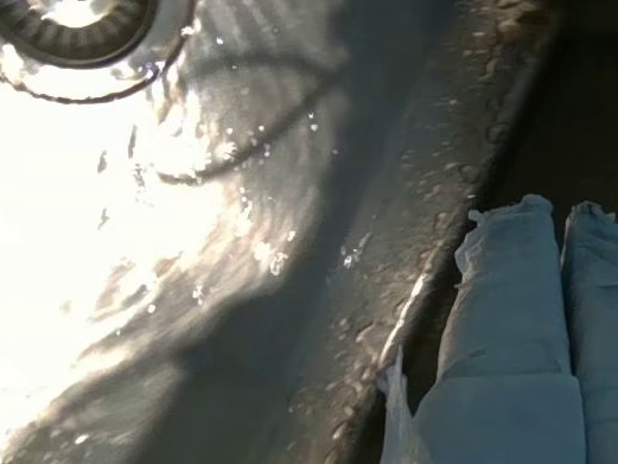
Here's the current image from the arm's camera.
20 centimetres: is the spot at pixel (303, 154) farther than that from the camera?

Yes.

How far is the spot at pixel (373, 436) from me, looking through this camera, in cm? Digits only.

49.0

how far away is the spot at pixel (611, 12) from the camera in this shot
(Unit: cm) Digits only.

38.7

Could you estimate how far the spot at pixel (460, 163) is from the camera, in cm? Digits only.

46.0

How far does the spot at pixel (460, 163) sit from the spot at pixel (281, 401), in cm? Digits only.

18.2

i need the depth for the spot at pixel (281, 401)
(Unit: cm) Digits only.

48.0

